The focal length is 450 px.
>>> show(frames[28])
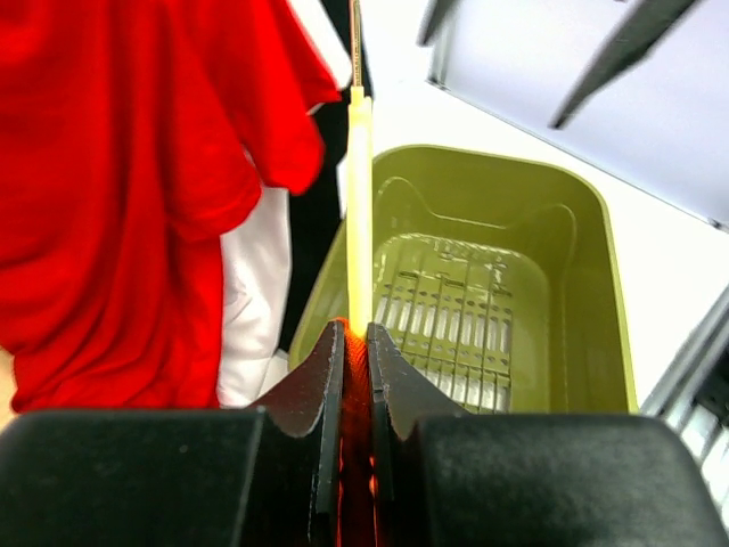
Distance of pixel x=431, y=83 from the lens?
1.030 meters or so.

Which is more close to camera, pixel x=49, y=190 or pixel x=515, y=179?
Looks like pixel x=49, y=190.

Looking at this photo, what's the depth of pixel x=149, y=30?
It's 0.258 meters away.

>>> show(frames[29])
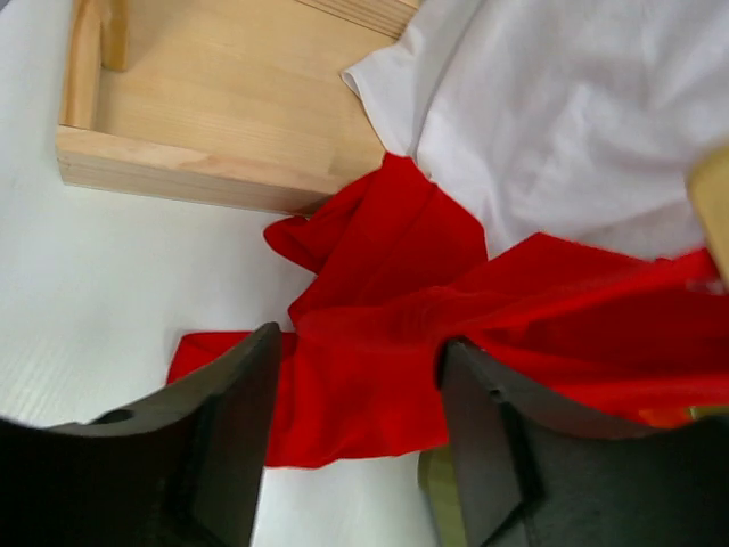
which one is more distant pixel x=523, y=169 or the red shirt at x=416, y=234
Pixel x=523, y=169 sits farther back.

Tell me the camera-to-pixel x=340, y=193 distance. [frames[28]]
Its depth is about 0.602 meters.

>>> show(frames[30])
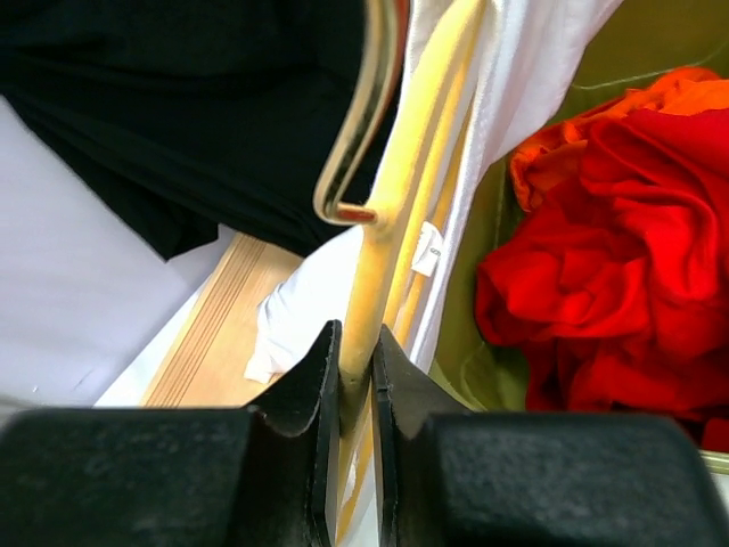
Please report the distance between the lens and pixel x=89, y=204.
I'd estimate 0.568 meters.

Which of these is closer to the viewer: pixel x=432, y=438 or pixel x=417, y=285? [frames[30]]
Pixel x=432, y=438 is closer.

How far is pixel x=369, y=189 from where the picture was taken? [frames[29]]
It's 0.338 meters away.

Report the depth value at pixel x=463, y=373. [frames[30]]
That's 0.316 meters.

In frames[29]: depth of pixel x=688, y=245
0.371 meters, roughly.

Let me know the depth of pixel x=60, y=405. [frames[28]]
Around 0.407 meters.

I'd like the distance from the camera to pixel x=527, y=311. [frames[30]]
About 0.284 meters from the camera.

